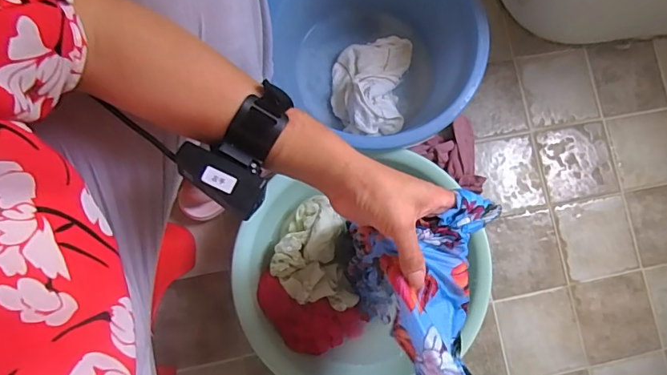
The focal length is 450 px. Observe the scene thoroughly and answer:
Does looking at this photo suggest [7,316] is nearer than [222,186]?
Yes

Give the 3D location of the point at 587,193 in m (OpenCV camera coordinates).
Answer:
(0.500, 0.011, 0.839)

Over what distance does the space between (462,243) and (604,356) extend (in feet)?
2.020

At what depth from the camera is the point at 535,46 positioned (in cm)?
88.4

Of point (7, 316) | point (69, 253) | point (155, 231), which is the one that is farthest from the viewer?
point (155, 231)

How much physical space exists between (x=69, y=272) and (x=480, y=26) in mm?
663

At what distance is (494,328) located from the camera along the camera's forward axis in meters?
0.786

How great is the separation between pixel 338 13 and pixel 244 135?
22.25 inches

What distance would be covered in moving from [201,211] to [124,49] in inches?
18.86

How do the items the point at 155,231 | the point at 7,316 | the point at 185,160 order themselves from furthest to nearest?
1. the point at 155,231
2. the point at 185,160
3. the point at 7,316

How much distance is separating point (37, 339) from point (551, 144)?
2.788 feet

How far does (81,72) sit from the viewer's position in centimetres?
32.2

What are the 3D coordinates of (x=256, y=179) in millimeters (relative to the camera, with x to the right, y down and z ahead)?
(-58, -6, 349)

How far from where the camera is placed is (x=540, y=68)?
86.8 centimetres

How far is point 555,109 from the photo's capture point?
2.807ft

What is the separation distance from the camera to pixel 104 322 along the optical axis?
32.8cm

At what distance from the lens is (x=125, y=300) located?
1.101ft

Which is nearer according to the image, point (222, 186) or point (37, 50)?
point (37, 50)

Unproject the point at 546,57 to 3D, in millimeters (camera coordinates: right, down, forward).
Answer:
(433, -265, 875)

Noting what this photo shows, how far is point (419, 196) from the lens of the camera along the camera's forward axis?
358 millimetres

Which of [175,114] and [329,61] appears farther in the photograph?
[329,61]

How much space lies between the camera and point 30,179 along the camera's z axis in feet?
0.965

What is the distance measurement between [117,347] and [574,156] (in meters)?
0.835
